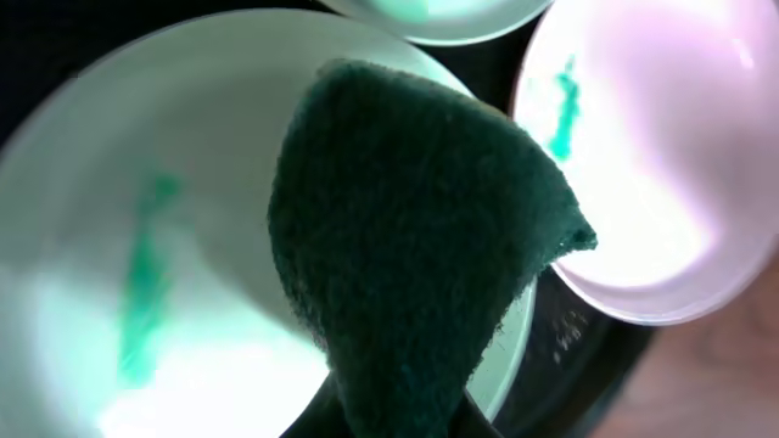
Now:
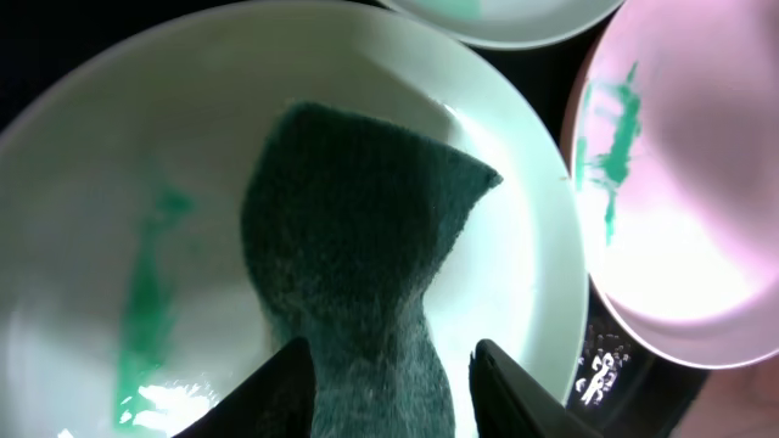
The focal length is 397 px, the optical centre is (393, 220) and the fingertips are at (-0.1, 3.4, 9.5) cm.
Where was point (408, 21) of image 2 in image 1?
[358, 25]
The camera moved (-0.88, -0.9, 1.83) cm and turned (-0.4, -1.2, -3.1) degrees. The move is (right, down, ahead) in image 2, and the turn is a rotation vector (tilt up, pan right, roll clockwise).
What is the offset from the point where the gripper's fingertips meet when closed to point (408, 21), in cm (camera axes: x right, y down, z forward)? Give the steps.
Match in image 1: (358, 25)
Lens distortion: small
Without the rotation = (358, 25) rotated by (0.4, 1.2, 3.1) degrees = (377, 20)
Disparity in x = 377 - 408 = -31 px
Pixels from centre = 377 - 393 = -16 px
Depth = (focal length · move right - pixels from centre · move ahead) / disparity = (397 · (-0.88) - (-16) · 1.83) / (-31) = (-349.36 - (-29.28)) / (-31) = -320.08 / (-31) = 10.3 cm
Right of the camera = (x - centre x) · depth / focal length = (408 - 393) · 10.3 / 397 = 0.4 cm
Down from the camera = (y - centre y) · depth / focal length = (21 - 220) · 10.3 / 397 = -5.2 cm
Offset = (right, down, depth) - fingertips = (0.4, -5.2, 10.3) - (-0.1, 3.4, 9.5) = (0.5, -8.6, 0.8) cm
Would closing now pinch that exact spot? no
